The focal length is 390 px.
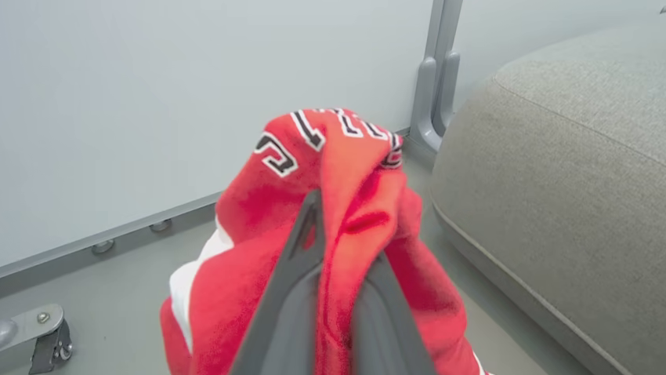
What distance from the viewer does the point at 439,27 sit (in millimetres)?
741

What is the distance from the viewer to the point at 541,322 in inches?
20.29

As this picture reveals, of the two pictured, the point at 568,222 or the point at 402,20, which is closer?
the point at 568,222

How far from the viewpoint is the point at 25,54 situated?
1.345ft

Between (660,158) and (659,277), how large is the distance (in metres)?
0.113

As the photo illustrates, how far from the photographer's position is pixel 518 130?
0.453 meters

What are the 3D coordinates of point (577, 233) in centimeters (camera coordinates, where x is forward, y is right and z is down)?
(41.5, 26.3, 4.9)

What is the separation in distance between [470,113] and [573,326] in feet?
0.949

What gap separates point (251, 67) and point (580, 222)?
474 mm

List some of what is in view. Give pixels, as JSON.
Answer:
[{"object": "red jersey", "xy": [258, 278]}]

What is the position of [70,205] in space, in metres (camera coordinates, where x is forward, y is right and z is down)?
(0.540, -0.383, 0.027)

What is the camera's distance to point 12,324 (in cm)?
46.7

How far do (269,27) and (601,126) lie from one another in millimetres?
438

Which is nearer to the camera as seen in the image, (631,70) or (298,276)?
(298,276)

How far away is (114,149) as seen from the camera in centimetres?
53.0

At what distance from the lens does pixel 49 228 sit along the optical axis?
54.4 centimetres

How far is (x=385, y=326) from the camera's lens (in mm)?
69

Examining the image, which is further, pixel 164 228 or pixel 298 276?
pixel 164 228
